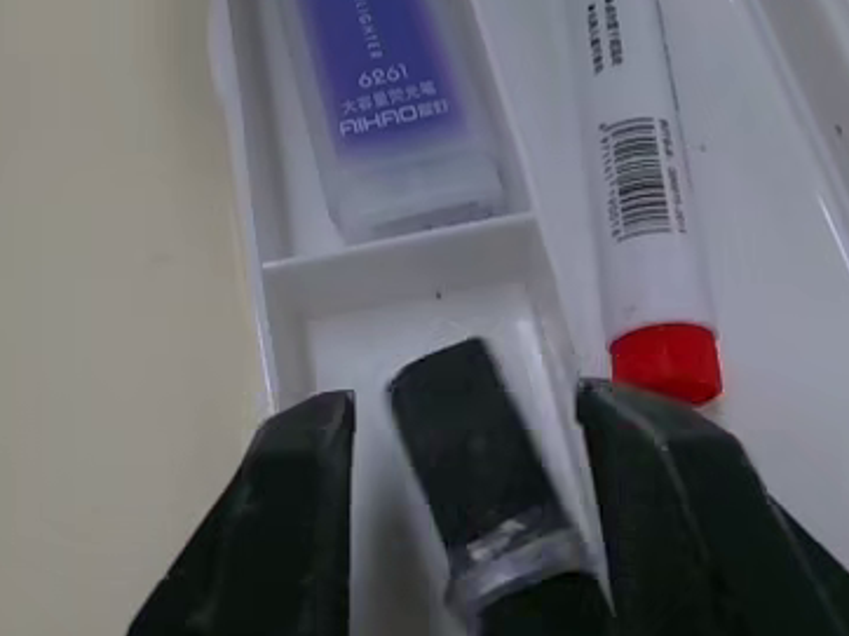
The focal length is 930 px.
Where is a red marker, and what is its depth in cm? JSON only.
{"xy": [655, 282], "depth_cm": 12.0}
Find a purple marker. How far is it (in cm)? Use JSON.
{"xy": [399, 127], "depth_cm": 12.7}
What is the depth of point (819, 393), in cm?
12.5
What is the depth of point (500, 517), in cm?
10.7
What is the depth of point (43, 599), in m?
0.121
